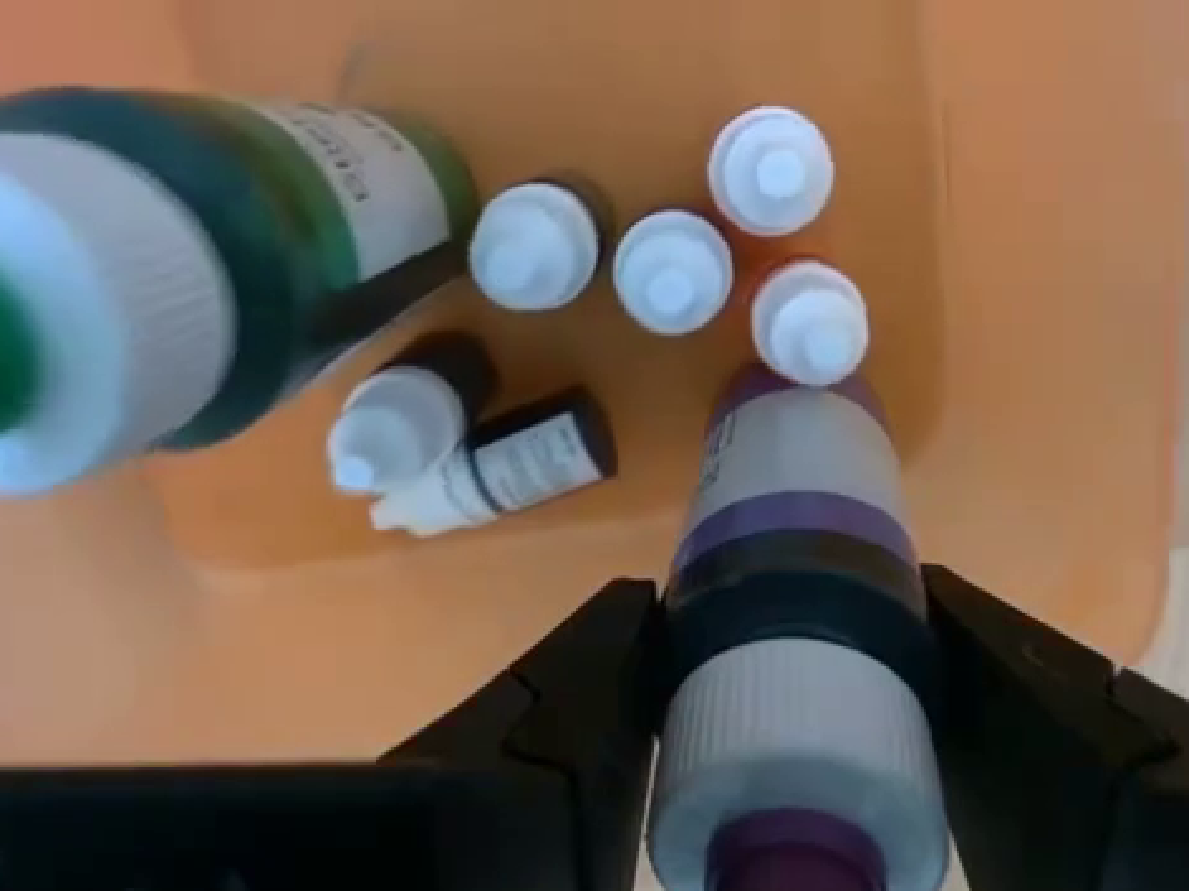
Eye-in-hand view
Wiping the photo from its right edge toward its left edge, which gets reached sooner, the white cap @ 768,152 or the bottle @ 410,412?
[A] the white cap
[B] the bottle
[A] the white cap
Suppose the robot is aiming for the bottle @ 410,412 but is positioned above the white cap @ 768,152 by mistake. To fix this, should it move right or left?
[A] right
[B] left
[B] left
